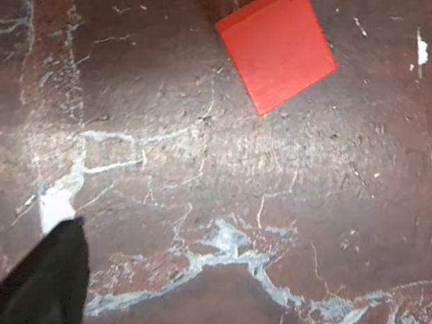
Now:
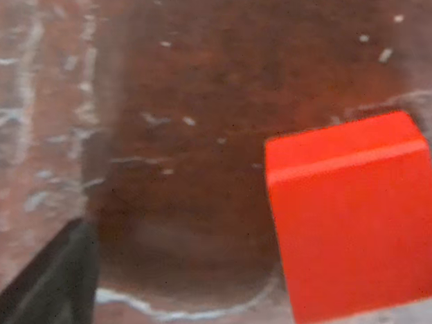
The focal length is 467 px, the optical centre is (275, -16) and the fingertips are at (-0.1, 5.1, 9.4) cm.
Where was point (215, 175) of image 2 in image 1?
[165, 40]
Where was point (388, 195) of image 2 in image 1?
[288, 26]
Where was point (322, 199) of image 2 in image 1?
[253, 35]
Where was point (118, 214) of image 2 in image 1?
[104, 78]
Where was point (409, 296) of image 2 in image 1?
[309, 81]
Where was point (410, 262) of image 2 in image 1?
[307, 61]
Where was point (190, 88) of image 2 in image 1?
out of view
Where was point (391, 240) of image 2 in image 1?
[294, 50]
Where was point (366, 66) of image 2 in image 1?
out of view
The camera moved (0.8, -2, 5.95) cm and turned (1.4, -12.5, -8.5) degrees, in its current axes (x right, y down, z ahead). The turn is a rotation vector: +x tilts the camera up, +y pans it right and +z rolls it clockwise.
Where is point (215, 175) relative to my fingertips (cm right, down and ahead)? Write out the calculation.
Same point in image 1: (165, 40)
Lens distortion: small
With the camera's turn undone = (165, 40) rotated by (-1.4, 12.5, 8.5) degrees = (261, 41)
Disparity in y = 41 - 175 = -134 px
Pixels from centre = 41 - (-16) = 57 px
Depth = (focal length × move down - pixels from centre × move ahead) / disparity = (467 × (-2) - 57 × 5.95) / (-134) = (-934 - 339.15) / (-134) = -1273.15 / (-134) = 9.5 cm
Right of the camera ≈ -1.2 cm
Down from the camera ≈ 3.6 cm
From the fingertips = (right, down, depth) - fingertips = (-1.2, 3.6, 9.5) - (-0.1, 5.1, 9.4) = (-1.1, -1.5, 0.1) cm
Between the fingers? maybe
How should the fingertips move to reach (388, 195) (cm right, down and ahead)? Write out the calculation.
Same point in image 1: (288, 26)
Lens distortion: small
With the camera's turn undone = (288, 26) rotated by (-1.4, 12.5, 8.5) degrees = (385, 48)
Disparity in y = 48 - 195 = -147 px
Pixels from centre = 48 - (-16) = 64 px
Depth = (focal length × move down - pixels from centre × move ahead) / disparity = (467 × (-2) - 64 × 5.95) / (-147) = (-934 - 380.8) / (-147) = -1314.8 / (-147) = 8.9 cm
Right of the camera ≈ 2.2 cm
Down from the camera ≈ 3.8 cm
From the fingertips = (right, down, depth) - fingertips = (2.2, 3.8, 8.9) - (-0.1, 5.1, 9.4) = (2.3, -1.3, -0.5) cm
Between the fingers? maybe
